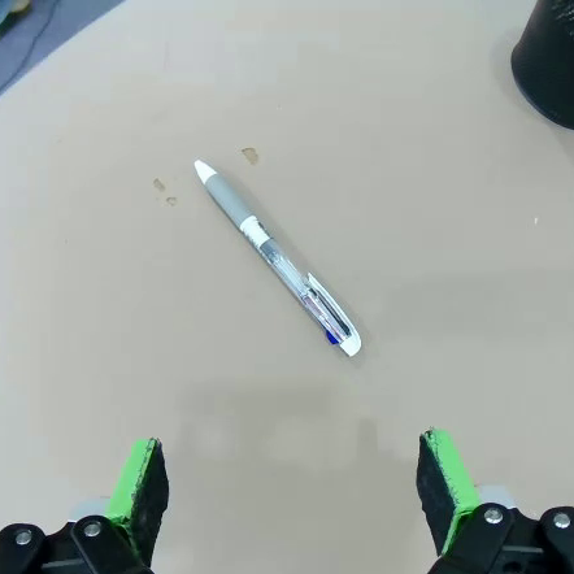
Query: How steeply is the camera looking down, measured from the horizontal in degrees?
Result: 78 degrees.
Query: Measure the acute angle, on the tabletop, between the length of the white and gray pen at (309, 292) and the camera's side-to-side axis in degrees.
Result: 51 degrees.
